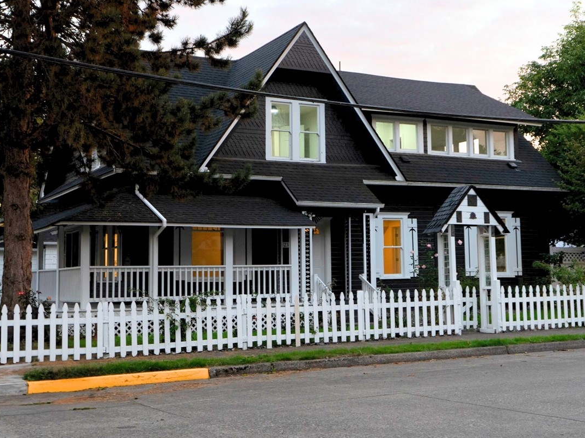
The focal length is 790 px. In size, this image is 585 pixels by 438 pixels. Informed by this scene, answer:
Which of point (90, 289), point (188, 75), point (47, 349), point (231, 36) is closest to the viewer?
point (47, 349)

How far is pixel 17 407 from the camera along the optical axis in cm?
964

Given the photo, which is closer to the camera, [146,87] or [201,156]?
[146,87]

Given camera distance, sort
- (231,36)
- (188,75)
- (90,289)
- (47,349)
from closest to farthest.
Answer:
(47,349) → (231,36) → (90,289) → (188,75)

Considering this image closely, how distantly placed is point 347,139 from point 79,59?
10266mm

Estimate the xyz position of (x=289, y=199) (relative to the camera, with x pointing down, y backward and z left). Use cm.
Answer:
(-53, -2073, 7)

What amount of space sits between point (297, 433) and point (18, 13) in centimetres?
1007

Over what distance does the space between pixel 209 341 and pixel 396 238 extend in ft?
34.7

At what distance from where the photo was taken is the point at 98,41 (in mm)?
13678

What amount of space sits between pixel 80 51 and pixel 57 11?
35.3 inches

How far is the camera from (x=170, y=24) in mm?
16590

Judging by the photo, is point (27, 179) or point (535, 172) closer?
point (27, 179)

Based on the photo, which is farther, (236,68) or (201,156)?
(236,68)

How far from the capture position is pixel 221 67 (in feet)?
53.7

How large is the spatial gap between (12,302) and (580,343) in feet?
36.6

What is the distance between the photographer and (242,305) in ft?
48.1

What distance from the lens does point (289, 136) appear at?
72.1ft

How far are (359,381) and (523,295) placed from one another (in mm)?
7316

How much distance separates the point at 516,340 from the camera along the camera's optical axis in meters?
15.3

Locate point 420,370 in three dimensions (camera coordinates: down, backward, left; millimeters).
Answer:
(2397, -12551, -2034)

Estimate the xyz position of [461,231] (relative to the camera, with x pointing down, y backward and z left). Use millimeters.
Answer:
(316, -19615, -4199)

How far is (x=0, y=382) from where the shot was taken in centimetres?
1101

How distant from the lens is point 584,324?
59.4 feet
